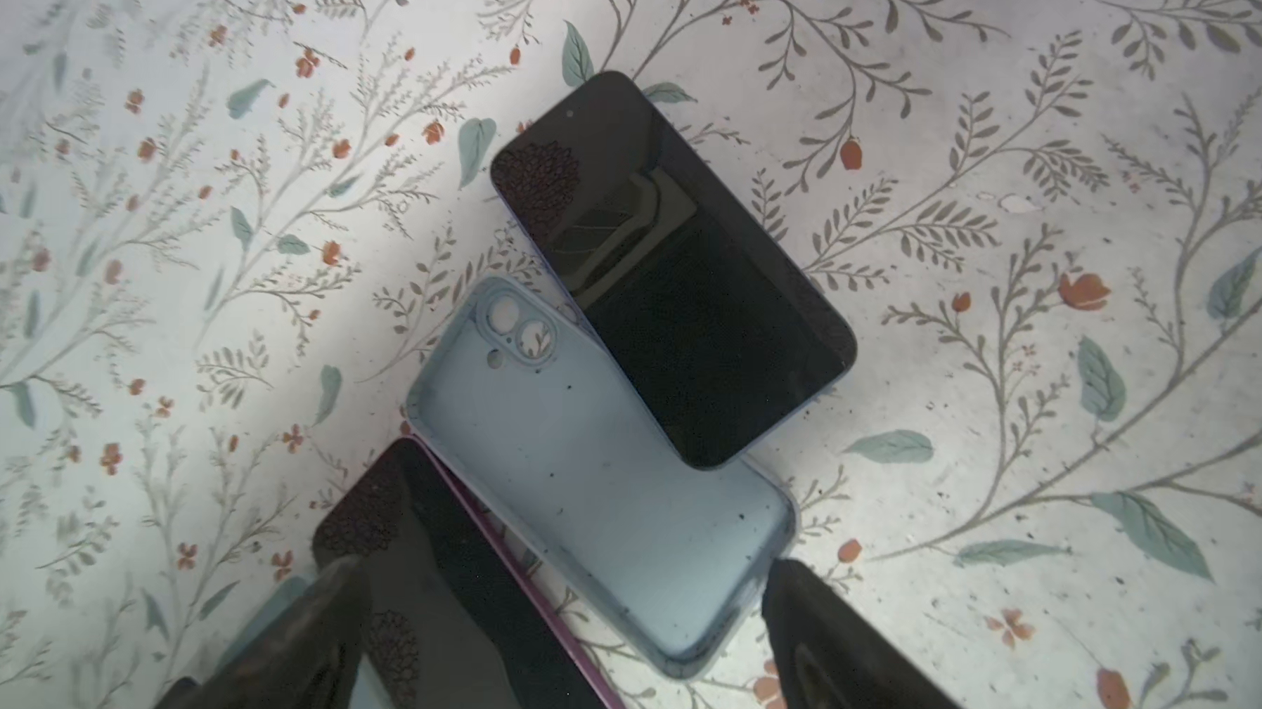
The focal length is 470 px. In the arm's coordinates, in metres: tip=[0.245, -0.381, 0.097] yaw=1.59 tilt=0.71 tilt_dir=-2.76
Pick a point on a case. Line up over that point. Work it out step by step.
Case: at (665, 538)
Going straight down, the gripper lands at: (632, 506)
Offset right in the image ~ 0.012 m
Offset up in the image ~ -0.010 m
Image right, in the arm's axes = (cos(yaw), sin(yaw)) = (cos(1.59), sin(1.59)) = (-0.019, 1.000)
Image up, in the arm's axes = (-sin(yaw), cos(yaw)) = (-1.000, -0.019)
Move = offset right * image right + offset up * image up = 0.012 * (-0.019, 1.000) + (-0.010) * (-1.000, -0.019) = (0.010, 0.012) m
Goal = tip + move = (0.245, -0.381) + (0.010, 0.012) = (0.255, -0.369) m
Length of the move = sqrt(0.010**2 + 0.012**2) = 0.016 m
Already lined up (within 0.02 m)? 0.016 < 0.02, so yes
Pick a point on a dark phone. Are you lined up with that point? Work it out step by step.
Dark phone: at (721, 333)
Going straight down, the gripper lands at: (632, 506)
Offset right in the image ~ 0.035 m
Offset up in the image ~ 0.058 m
Image right, in the arm's axes = (cos(yaw), sin(yaw)) = (cos(1.59), sin(1.59)) = (-0.019, 1.000)
Image up, in the arm's axes = (-sin(yaw), cos(yaw)) = (-1.000, -0.019)
Move = offset right * image right + offset up * image up = 0.035 * (-0.019, 1.000) + 0.058 * (-1.000, -0.019) = (-0.059, 0.034) m
Goal = tip + move = (0.245, -0.381) + (-0.059, 0.034) = (0.186, -0.347) m
Length of the move = sqrt((-0.059)**2 + 0.034**2) = 0.068 m
Lined up (within 0.02 m)? 0.068 >= 0.02, so no
